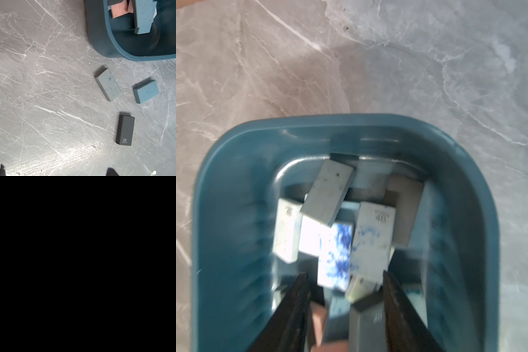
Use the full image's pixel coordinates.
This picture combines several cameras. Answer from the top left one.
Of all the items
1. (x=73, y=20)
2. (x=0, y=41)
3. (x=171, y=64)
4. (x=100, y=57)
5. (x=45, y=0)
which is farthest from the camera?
(x=171, y=64)

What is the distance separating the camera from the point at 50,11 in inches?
9.25

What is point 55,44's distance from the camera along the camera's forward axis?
241 millimetres

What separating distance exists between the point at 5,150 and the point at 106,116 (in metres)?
0.16

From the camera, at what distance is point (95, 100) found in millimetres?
277

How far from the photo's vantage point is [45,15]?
232 millimetres

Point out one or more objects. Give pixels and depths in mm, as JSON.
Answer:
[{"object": "shorter blue eraser", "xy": [146, 90], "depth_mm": 314}, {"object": "speckled blue eraser", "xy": [108, 84], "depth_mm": 276}, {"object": "black eraser", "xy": [125, 129], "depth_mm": 296}]

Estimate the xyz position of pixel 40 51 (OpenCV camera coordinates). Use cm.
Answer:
(-6.7, -4.8, 23.1)

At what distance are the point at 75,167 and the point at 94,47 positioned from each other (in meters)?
0.17

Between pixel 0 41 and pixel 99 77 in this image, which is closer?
pixel 0 41

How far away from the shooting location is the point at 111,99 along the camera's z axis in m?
0.28

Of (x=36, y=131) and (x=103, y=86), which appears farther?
(x=103, y=86)

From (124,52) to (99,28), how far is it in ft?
0.14

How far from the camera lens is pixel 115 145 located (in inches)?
11.79

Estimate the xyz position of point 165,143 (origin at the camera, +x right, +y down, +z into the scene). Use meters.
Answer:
(0.141, 0.097, 0.357)

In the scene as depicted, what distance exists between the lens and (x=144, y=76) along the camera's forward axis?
32.5 centimetres

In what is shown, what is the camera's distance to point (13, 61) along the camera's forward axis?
21.3 cm

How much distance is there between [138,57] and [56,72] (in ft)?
0.36
